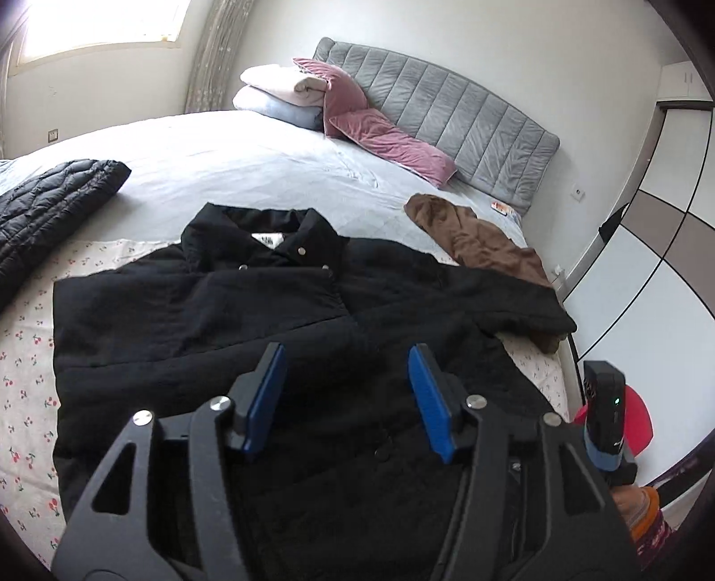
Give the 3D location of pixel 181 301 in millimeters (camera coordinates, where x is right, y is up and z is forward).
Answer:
(-179, -19, 258)

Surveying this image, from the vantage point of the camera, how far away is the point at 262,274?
0.327 meters

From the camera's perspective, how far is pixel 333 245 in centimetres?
43.6

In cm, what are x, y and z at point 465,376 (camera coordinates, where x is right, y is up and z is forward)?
(16.5, -13.0, 34.4)

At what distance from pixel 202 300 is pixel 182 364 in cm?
9.0

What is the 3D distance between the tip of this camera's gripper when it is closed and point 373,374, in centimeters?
18.3

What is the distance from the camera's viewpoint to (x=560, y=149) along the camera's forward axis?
1.237m

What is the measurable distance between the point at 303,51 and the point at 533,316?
2330 millimetres

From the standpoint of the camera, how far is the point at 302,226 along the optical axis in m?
0.433

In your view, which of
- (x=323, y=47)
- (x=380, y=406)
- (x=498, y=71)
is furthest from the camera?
(x=323, y=47)

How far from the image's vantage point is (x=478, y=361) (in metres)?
0.371

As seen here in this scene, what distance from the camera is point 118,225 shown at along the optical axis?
34.9 cm

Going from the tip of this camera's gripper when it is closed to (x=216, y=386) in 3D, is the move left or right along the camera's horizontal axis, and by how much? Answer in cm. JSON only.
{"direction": "left", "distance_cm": 10.7}

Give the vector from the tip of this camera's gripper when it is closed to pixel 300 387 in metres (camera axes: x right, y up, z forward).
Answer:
(-0.042, -0.061, 0.108)

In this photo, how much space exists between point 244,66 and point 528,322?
277.3cm

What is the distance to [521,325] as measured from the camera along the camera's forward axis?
1.518ft

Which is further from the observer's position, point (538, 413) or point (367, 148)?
point (367, 148)

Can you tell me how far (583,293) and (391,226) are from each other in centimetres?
171.8

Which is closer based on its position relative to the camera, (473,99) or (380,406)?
(380,406)

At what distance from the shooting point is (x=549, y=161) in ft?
4.165

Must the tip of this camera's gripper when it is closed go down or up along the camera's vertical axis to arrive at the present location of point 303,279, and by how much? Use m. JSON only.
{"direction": "up", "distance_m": 0.039}

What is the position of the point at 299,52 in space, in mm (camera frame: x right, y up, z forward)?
(-382, 1841, 1609)

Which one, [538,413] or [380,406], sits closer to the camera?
[380,406]

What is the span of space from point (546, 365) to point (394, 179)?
87.1 centimetres

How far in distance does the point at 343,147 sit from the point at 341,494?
53.02 inches

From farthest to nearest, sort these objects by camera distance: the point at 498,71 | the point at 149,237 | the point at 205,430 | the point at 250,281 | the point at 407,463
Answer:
1. the point at 498,71
2. the point at 149,237
3. the point at 250,281
4. the point at 407,463
5. the point at 205,430

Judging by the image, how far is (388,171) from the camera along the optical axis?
1124mm
